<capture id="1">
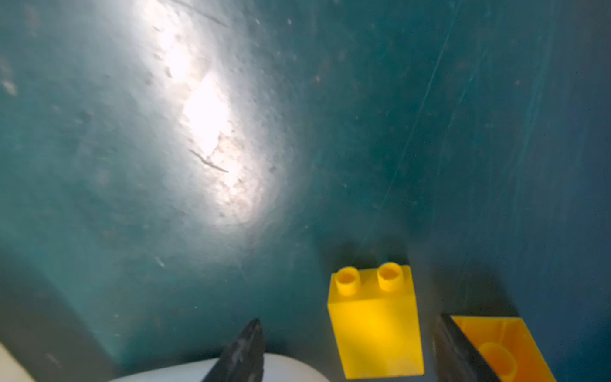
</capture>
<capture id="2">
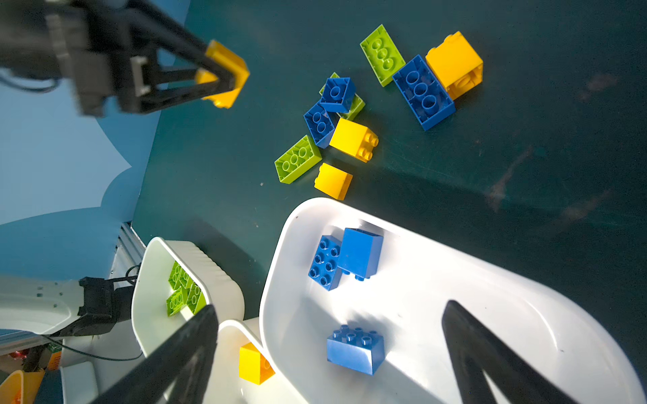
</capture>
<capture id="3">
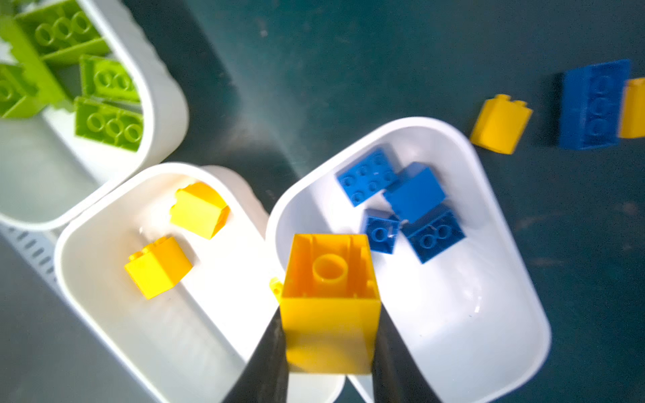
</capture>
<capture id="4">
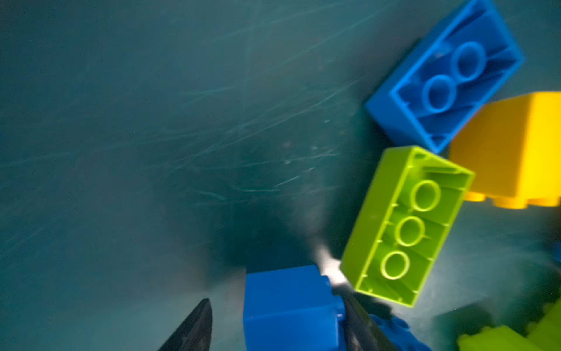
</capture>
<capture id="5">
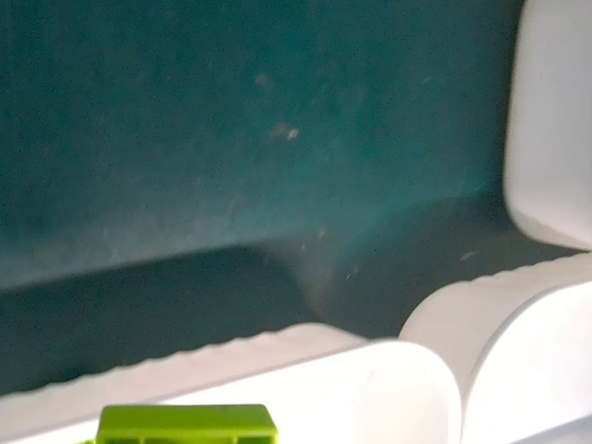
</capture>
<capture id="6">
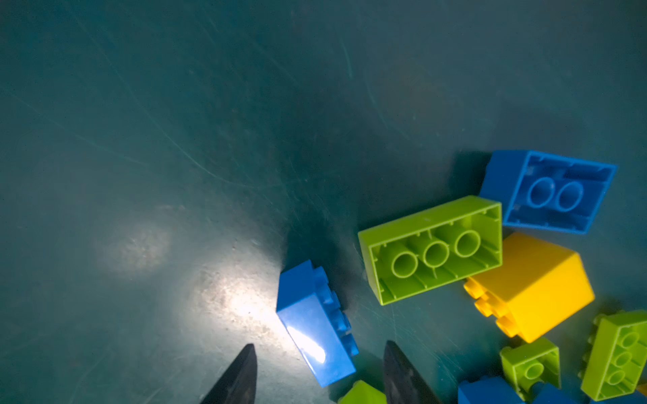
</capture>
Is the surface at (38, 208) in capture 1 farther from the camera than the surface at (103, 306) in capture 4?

yes

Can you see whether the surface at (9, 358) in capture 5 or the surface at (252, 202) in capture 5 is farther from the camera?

the surface at (252, 202) in capture 5

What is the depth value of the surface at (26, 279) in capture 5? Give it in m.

0.159 m

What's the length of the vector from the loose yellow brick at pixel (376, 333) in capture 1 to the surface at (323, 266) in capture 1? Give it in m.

0.031 m

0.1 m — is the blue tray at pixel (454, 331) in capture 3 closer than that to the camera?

no

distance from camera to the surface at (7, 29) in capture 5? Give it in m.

0.150 m

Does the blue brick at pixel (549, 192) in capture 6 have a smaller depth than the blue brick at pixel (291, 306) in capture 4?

no

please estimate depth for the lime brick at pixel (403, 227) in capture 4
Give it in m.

0.094 m

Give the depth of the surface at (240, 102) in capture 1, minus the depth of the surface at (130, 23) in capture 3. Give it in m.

-0.086 m

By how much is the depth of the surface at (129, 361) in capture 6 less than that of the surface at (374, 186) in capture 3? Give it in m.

0.070 m

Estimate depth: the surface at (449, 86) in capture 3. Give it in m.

0.206 m

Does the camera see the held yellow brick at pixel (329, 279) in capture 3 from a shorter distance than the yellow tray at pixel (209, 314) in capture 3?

yes

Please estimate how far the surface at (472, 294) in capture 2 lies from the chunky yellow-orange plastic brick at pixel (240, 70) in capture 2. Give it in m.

0.276 m

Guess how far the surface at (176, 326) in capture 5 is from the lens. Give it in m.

0.197 m

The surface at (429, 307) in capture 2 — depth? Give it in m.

0.210 m

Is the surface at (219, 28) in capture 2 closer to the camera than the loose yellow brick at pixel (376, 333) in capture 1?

no

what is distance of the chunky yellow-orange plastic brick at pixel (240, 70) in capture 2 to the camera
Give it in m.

0.206 m

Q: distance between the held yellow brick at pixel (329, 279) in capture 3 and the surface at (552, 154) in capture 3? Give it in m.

0.266 m

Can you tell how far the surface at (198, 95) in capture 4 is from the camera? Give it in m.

0.090 m

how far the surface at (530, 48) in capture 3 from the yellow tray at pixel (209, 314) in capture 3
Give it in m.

0.404 m

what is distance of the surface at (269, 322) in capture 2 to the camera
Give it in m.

0.236 m

